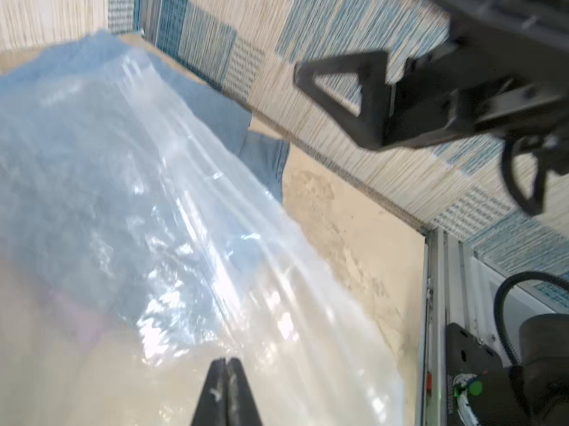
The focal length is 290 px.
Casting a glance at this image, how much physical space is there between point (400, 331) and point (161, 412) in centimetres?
30.1

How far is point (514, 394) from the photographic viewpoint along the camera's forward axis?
12.75 inches

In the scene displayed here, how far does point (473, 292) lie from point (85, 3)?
2.720 ft

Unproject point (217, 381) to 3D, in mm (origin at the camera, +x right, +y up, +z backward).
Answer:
(-19, -45, -79)

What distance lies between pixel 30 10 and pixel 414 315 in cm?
73.4

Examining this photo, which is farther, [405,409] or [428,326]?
[428,326]

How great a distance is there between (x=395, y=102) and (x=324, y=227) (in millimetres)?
249

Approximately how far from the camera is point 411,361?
37.7cm

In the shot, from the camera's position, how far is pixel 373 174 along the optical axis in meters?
0.606

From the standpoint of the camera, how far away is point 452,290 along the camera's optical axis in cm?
50.8

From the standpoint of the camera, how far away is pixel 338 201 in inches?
20.38

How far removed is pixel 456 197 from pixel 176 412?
0.550m

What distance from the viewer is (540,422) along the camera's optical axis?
29.7 centimetres

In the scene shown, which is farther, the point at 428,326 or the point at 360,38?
the point at 360,38

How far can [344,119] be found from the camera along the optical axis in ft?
0.704

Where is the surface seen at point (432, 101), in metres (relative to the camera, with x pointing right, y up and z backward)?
(0.087, 0.064, -0.197)

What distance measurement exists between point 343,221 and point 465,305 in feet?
0.700

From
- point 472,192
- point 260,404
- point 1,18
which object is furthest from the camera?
point 472,192

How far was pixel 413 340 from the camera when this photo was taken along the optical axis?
402 mm

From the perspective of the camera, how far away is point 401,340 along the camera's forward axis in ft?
1.284

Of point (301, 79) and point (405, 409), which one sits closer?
point (301, 79)

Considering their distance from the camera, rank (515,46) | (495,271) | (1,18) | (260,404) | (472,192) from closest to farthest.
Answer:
(515,46)
(260,404)
(1,18)
(472,192)
(495,271)

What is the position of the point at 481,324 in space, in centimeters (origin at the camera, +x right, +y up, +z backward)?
(27.7, -15.2, -48.6)
